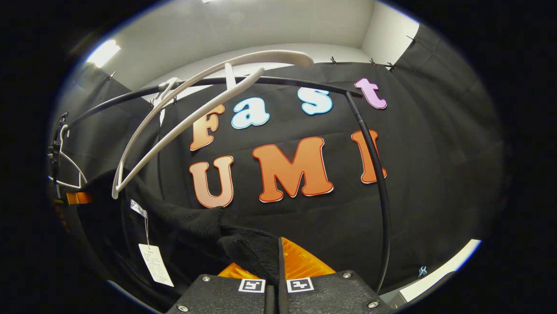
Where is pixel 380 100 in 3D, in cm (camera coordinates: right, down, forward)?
(67.7, -43.4, 79.8)

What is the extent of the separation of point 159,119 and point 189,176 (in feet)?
2.60

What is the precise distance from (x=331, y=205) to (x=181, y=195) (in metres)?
0.88

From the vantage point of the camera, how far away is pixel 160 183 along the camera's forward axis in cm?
81.4

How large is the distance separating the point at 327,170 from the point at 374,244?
53.6 cm

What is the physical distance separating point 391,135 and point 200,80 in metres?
0.95

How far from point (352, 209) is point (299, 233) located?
0.29 m

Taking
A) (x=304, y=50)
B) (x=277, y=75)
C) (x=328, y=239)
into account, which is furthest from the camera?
(x=304, y=50)

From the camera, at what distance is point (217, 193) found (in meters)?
0.78

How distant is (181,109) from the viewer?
3.598 ft

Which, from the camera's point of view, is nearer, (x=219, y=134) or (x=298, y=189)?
(x=298, y=189)

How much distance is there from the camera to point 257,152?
80.6 cm

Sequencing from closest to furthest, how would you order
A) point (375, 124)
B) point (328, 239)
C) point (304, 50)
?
point (328, 239) → point (375, 124) → point (304, 50)

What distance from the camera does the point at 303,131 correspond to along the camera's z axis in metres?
0.80

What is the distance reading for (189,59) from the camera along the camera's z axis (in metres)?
1.64

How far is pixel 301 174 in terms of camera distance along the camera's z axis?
29.08 inches

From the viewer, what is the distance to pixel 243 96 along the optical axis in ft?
3.27

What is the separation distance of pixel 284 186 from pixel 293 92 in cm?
67.3

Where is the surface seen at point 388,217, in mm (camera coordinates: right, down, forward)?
(240, 141, 244)

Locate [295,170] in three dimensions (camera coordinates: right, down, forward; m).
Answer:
(0.081, 0.077, 0.745)

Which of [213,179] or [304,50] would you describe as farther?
[304,50]

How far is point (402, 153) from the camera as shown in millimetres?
681

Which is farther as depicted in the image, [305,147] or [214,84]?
[305,147]
